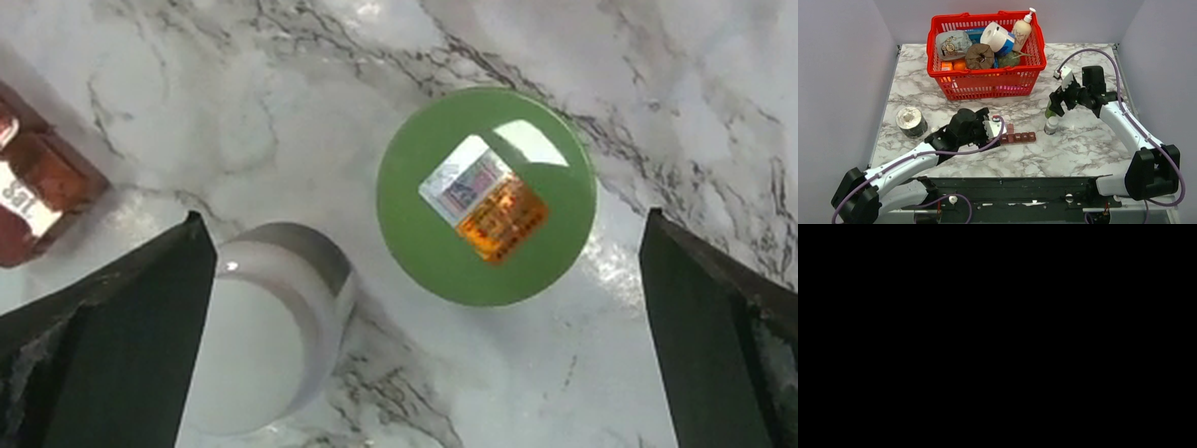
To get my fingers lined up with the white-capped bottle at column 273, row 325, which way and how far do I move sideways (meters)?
left: 0.038 meters
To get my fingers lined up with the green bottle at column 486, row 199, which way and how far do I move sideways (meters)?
right: 0.013 meters
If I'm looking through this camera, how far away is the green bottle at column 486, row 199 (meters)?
0.177 meters
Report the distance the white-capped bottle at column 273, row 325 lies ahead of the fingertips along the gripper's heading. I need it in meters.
0.009 meters
